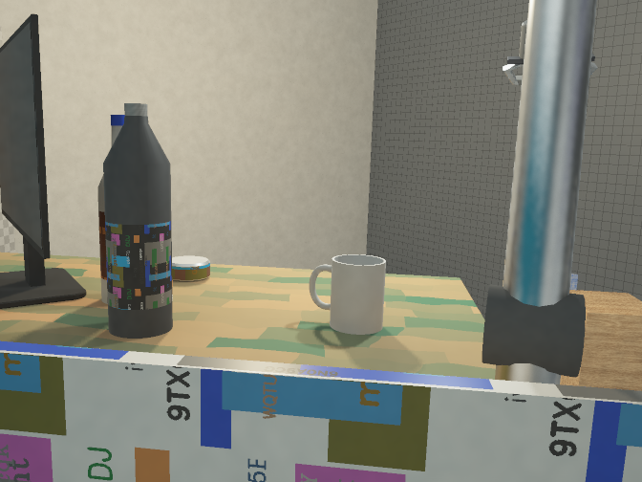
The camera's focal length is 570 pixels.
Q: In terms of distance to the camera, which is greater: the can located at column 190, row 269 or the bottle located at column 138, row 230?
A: the can
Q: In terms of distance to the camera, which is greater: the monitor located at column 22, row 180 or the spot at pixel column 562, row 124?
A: the monitor located at column 22, row 180
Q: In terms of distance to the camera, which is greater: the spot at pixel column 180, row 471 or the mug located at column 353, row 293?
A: the mug located at column 353, row 293
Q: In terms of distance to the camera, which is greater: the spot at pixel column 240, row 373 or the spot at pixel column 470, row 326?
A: the spot at pixel column 470, row 326
